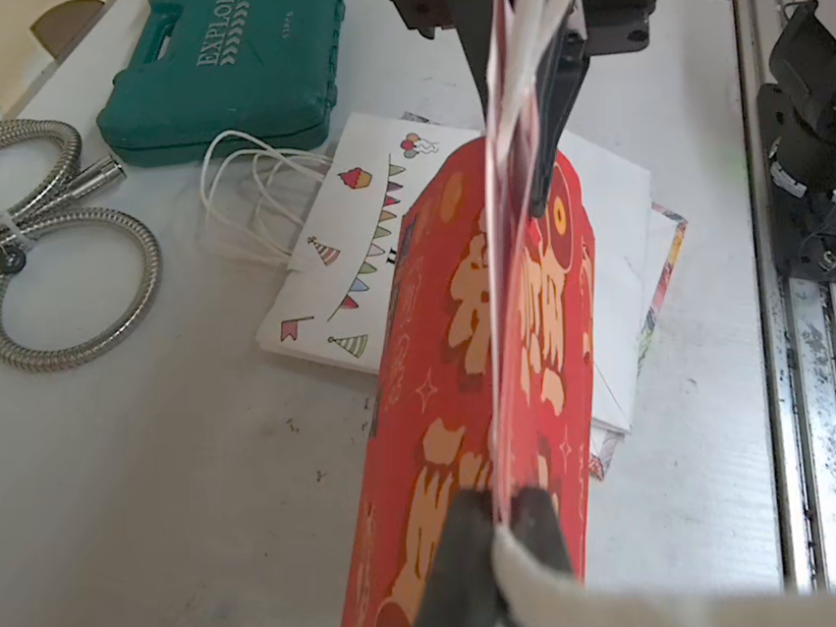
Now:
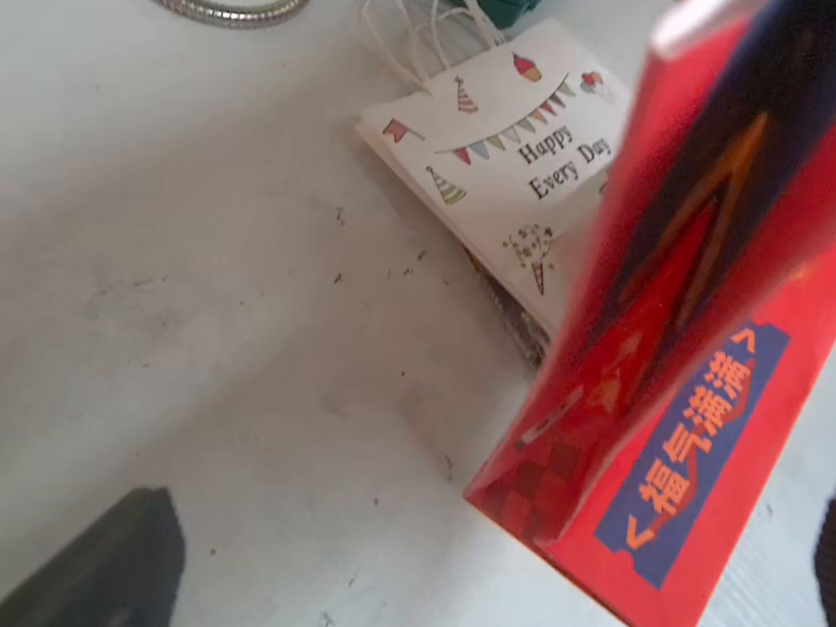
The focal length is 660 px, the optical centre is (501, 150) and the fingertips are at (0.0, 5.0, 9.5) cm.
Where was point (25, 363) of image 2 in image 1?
out of view
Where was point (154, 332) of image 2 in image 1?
out of view
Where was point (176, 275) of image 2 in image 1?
[209, 575]
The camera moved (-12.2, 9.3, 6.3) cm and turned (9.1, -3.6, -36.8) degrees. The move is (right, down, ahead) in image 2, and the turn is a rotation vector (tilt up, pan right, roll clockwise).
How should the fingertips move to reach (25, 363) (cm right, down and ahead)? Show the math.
Same point in image 1: out of view, so can't triangulate
Depth ≈ 26.4 cm
Right of the camera ≈ -19.1 cm
Down from the camera ≈ 8.0 cm
Offset = (right, down, depth) − fingertips = (-19.1, 8.0, 26.4) − (0.0, 5.0, 9.5) = (-19.1, 3.0, 16.9) cm
If I closed now, would that point be between the fingertips? no
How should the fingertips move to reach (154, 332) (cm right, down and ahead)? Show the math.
Same point in image 1: out of view, so can't triangulate
Depth ≈ 29.1 cm
Right of the camera ≈ -15.3 cm
Down from the camera ≈ 7.5 cm
Offset = (right, down, depth) − fingertips = (-15.3, 7.5, 29.1) − (0.0, 5.0, 9.5) = (-15.3, 2.5, 19.6) cm
If I closed now, would that point be between the fingertips? no
